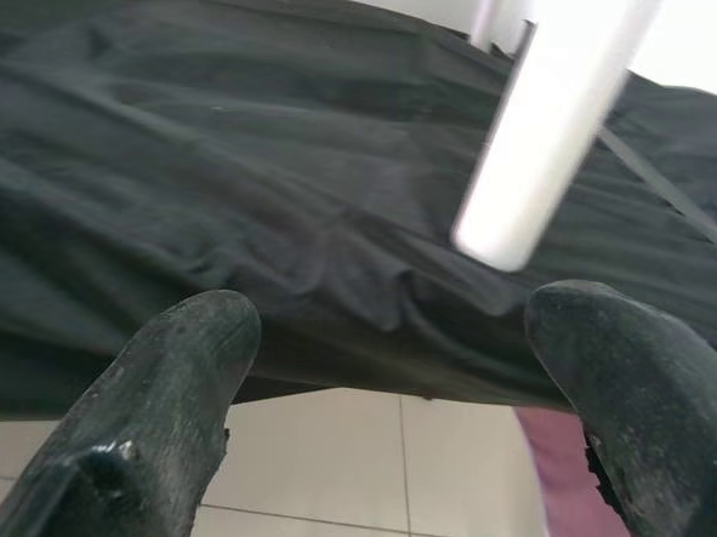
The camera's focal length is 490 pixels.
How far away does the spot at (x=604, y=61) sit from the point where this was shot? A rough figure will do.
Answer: I'd say 14 cm.
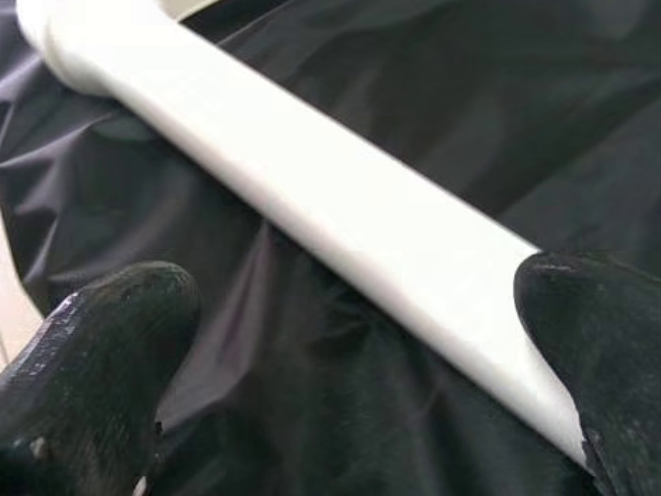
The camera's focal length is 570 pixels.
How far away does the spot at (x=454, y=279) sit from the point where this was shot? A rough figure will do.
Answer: I'd say 11 cm.
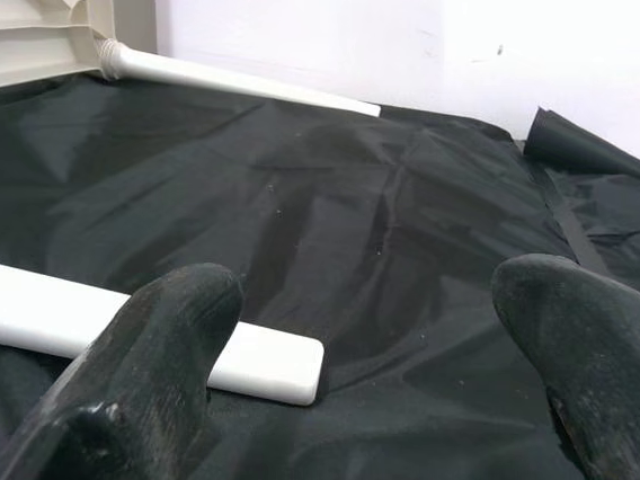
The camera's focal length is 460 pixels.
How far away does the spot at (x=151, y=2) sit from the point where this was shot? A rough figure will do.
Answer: I'd say 70 cm.
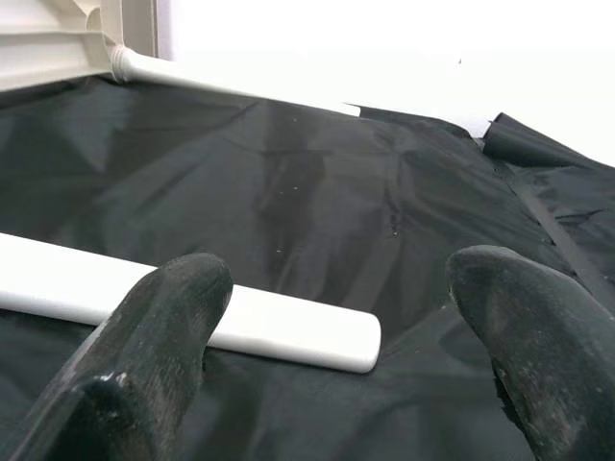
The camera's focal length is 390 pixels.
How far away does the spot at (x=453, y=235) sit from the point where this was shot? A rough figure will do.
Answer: I'd say 30 cm.
